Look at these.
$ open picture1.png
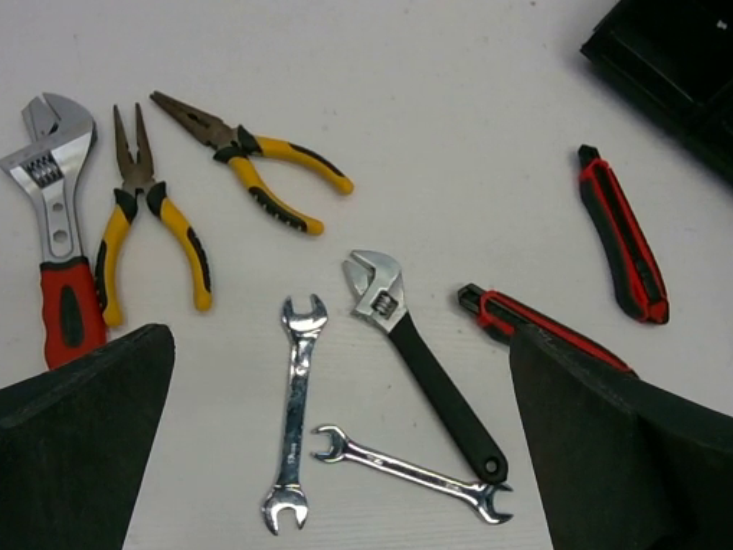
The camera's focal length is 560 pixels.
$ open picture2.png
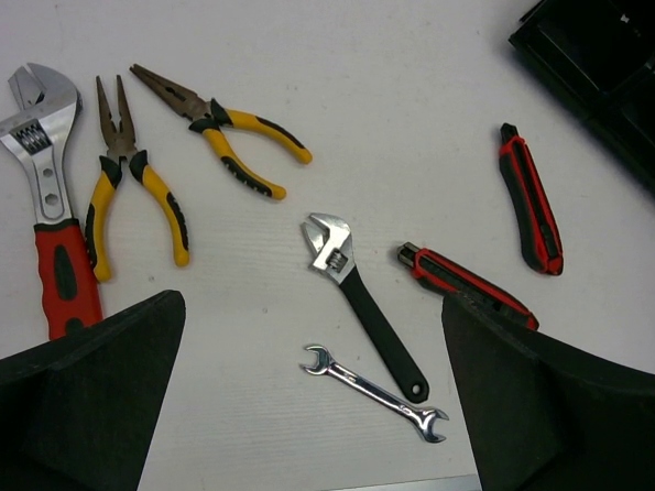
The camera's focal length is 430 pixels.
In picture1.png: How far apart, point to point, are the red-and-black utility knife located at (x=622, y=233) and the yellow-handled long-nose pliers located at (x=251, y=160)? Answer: around 30.1 centimeters
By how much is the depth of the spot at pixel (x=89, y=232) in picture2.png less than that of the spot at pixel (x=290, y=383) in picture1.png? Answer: 6.7 centimeters
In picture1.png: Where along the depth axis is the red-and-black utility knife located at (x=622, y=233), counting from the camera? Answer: around 45.7 centimeters
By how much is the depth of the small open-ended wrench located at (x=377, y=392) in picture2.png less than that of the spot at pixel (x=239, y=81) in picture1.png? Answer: 6.8 centimeters
